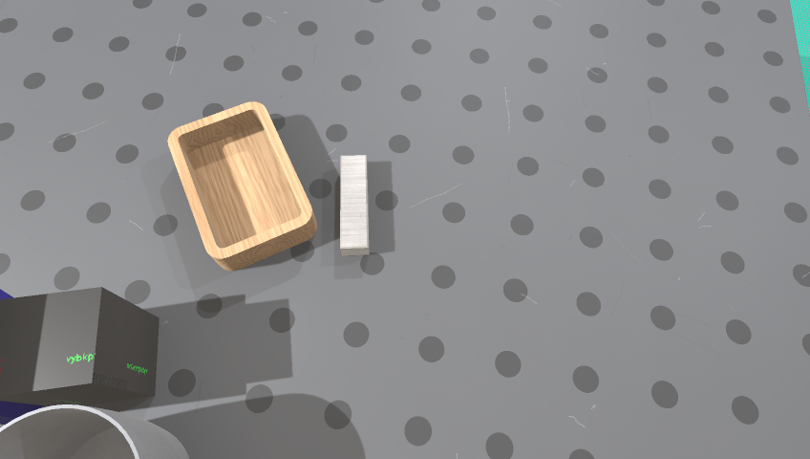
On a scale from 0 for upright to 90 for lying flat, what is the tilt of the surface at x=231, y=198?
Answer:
roughly 90 degrees
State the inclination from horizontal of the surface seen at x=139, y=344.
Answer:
roughly 90 degrees
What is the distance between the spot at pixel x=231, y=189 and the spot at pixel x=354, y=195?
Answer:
roughly 7.6cm
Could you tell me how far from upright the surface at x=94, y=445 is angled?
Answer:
roughly 89 degrees
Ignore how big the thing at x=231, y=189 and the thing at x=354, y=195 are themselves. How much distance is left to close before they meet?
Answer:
roughly 1.5cm
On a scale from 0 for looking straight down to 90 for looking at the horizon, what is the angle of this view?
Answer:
roughly 24 degrees
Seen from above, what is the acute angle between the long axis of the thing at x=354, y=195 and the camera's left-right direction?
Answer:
roughly 87 degrees
